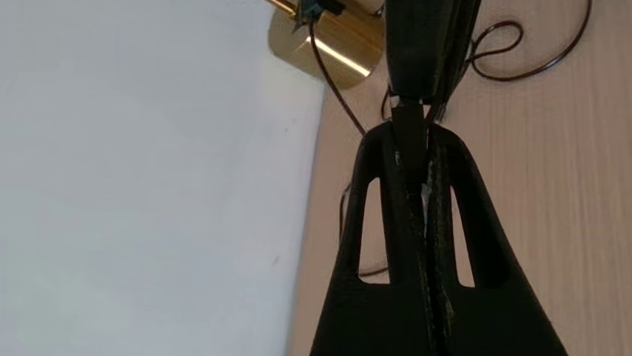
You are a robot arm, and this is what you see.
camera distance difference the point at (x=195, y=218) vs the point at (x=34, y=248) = 3.6 inches.
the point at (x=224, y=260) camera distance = 21.6 inches.
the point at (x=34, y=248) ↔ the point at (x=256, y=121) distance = 10.6 inches.
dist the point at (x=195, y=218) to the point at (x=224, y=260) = 2.2 inches.
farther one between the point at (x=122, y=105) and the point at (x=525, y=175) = The point at (x=122, y=105).
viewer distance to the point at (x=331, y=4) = 22.3 inches.
